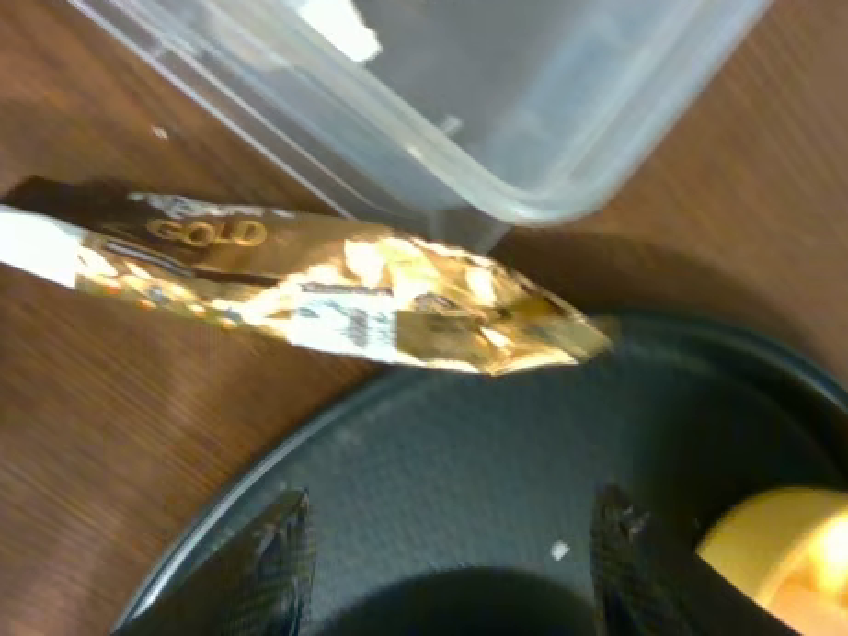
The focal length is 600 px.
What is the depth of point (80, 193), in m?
0.178
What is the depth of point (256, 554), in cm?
7.0
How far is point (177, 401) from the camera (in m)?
0.190
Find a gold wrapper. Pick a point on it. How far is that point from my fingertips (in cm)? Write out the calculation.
Where the fingertips would meet: pixel (451, 517), depth ≈ 9.5 cm
Gold wrapper: pixel (328, 296), depth ≈ 16.1 cm
Forward = object depth - fingertip depth = 16.1 - 9.5 = 6.6 cm
Right of the fingertips ≈ -3.4 cm
Down from the fingertips ≈ -3.6 cm
Distance = √(forward² + right² + down²) = √(6.6² + (-3.4)² + (-3.6)²) = 8.3 cm
